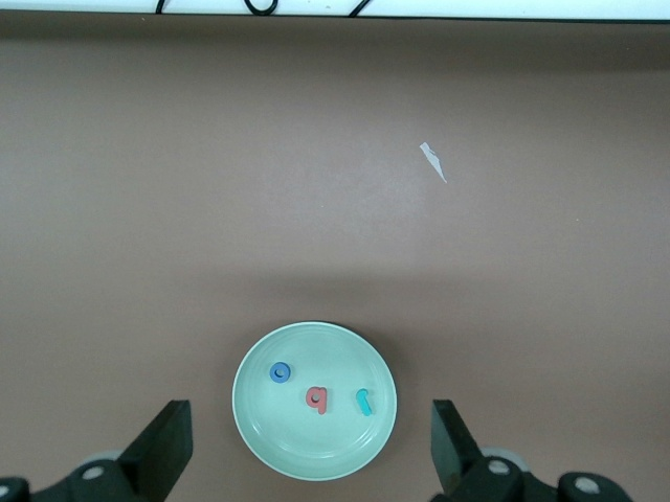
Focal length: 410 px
Q: Estimate depth: the green plate at (251, 429). I need it in centimetres. Just the number.
A: 50
Q: Range to the surface at (568, 65), in centimetres? Just the number.
A: 47
Q: Determine the distance from the surface at (324, 83) to the green plate at (251, 429). I need it in centimetres. Just the number.
A: 43
Q: Need depth of the surface at (455, 195) from the camera. I need it in centimetres. Just the number.
A: 48
Q: What's the distance between the surface at (281, 257) and the surface at (568, 65), in centimetres? Just the number.
A: 41
Q: The surface at (597, 162) — depth, in centimetres? Just the number.
A: 47
Q: Let me check the distance from the surface at (283, 374) to the surface at (597, 162). I need it in centimetres. Just the number.
A: 45
